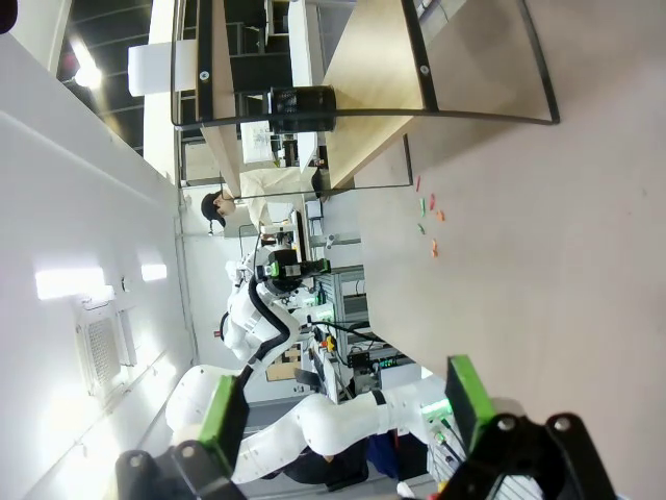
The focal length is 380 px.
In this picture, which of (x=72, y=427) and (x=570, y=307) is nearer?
(x=570, y=307)

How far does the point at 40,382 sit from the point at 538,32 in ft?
9.52

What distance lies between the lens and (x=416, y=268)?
31.00 inches

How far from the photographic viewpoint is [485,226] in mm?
511

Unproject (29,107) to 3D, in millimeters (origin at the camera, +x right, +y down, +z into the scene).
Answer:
(-2263, -1175, 2076)

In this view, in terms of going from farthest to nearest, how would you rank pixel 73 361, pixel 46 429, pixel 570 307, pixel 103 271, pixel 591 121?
pixel 103 271, pixel 73 361, pixel 46 429, pixel 570 307, pixel 591 121

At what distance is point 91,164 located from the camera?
3.21 meters

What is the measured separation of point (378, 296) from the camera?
111.5cm

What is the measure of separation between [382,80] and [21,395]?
8.337 feet

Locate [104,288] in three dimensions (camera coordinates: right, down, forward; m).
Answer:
(-2.212, 0.260, 3.344)

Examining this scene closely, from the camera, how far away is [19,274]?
192.1 centimetres

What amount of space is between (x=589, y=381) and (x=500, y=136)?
1.036 feet

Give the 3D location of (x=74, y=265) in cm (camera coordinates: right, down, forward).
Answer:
(-217.1, 2.7, 277.8)

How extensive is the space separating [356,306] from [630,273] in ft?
9.09

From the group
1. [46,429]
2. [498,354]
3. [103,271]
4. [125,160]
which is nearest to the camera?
[498,354]

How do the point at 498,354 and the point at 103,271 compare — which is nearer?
the point at 498,354

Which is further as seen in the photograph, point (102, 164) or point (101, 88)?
point (101, 88)

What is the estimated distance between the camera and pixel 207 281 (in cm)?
658.6

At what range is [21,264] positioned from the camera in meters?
1.96

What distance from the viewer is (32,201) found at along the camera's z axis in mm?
2166

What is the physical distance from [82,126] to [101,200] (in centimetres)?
81.1

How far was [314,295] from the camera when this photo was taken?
3.40 m

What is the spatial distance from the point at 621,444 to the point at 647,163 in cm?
25.6
